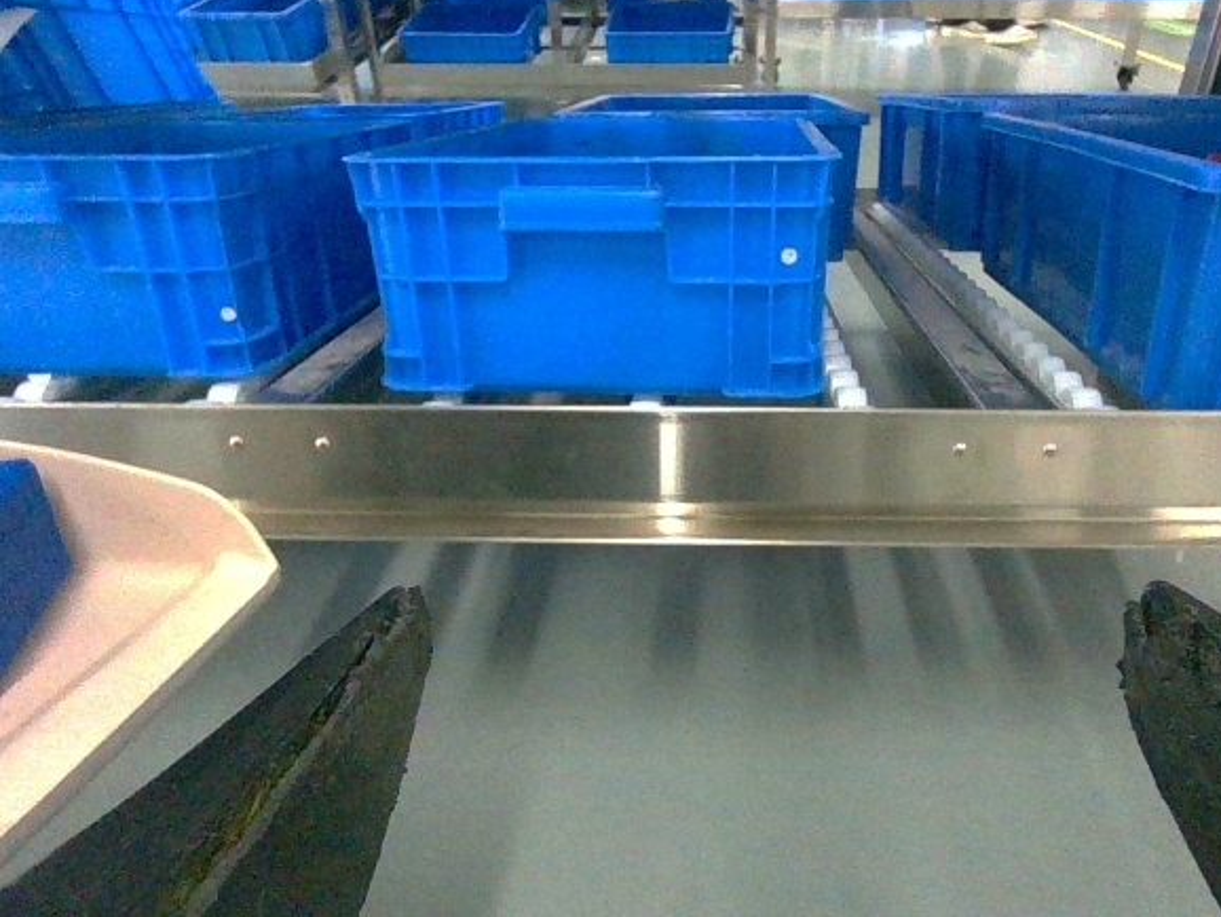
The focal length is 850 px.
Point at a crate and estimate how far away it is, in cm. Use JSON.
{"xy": [584, 252], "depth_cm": 55.3}
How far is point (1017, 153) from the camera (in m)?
0.841
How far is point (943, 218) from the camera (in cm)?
103.6
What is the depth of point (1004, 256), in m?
0.901
